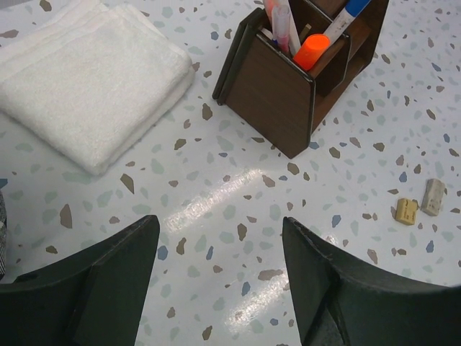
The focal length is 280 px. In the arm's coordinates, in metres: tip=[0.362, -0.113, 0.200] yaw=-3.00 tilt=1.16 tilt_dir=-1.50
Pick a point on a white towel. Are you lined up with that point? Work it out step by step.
White towel: pixel (94, 77)
Spot straight below the gripper: (198, 245)
Gap right in the picture ≈ -0.131 m
Gap up in the picture ≈ 0.185 m
Picture right, in the arm's axes = (cos(yaw), sin(yaw)) = (cos(-3.00), sin(-3.00)) = (-0.990, -0.141)
Picture up, in the arm's axes = (-sin(yaw), cos(yaw)) = (0.141, -0.990)
Move = gap right × picture right + gap up × picture up = -0.131 × (-0.990, -0.141) + 0.185 × (0.141, -0.990) = (0.156, -0.165) m
Goal = tip + move = (0.362, -0.113) + (0.156, -0.165) = (0.518, -0.278) m
Length of the move = √(0.156² + (-0.165)²) = 0.227 m
Lined up (within 0.02 m)? 0.227 ≥ 0.02, so no
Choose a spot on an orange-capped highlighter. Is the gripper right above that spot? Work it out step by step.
Orange-capped highlighter: pixel (315, 43)
Spot straight below the gripper: (198, 245)
Gap right in the picture ≈ 0.088 m
Gap up in the picture ≈ 0.166 m
Picture right, in the arm's axes = (cos(yaw), sin(yaw)) = (cos(-3.00), sin(-3.00)) = (-0.990, -0.141)
Picture up, in the arm's axes = (-sin(yaw), cos(yaw)) = (0.141, -0.990)
Move = gap right × picture right + gap up × picture up = 0.088 × (-0.990, -0.141) + 0.166 × (0.141, -0.990) = (-0.064, -0.177) m
Goal = tip + move = (0.362, -0.113) + (-0.064, -0.177) = (0.298, -0.290) m
Length of the move = √((-0.064)² + (-0.177)²) = 0.188 m
Lined up (within 0.02 m)? 0.188 ≥ 0.02, so no
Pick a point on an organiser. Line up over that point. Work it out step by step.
Organiser: pixel (284, 100)
Spot straight below the gripper: (198, 245)
Gap right in the picture ≈ 0.081 m
Gap up in the picture ≈ 0.147 m
Picture right, in the arm's axes = (cos(yaw), sin(yaw)) = (cos(-3.00), sin(-3.00)) = (-0.990, -0.141)
Picture up, in the arm's axes = (-sin(yaw), cos(yaw)) = (0.141, -0.990)
Move = gap right × picture right + gap up × picture up = 0.081 × (-0.990, -0.141) + 0.147 × (0.141, -0.990) = (-0.059, -0.157) m
Goal = tip + move = (0.362, -0.113) + (-0.059, -0.157) = (0.303, -0.270) m
Length of the move = √((-0.059)² + (-0.157)²) = 0.168 m
Lined up before the move (within 0.02 m)? 0.168 ≥ 0.02, so no
